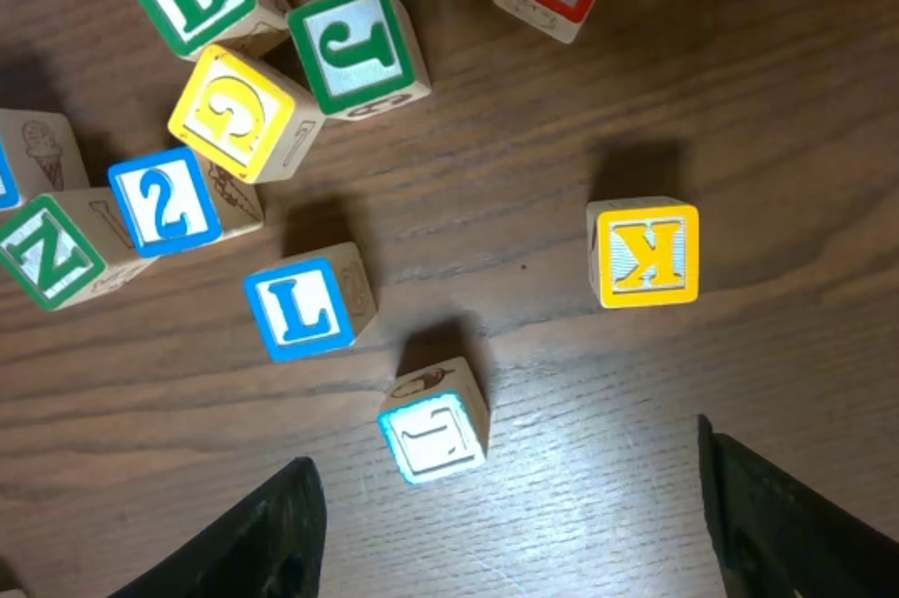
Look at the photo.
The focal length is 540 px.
[request] If the gripper moves 6 cm straight forward, do its fingertips undershoot the position level with the cube @ (25, 164)? True or false?
[reply] True.
[request] Getting the cube @ (25, 164) to the yellow block @ (232, 112) means moving it which way on screen, right or left?
[reply] Right.
[request] In the photo, which way is toward the cube @ (25, 164) for the gripper, vertically speaking?
[reply] Up.
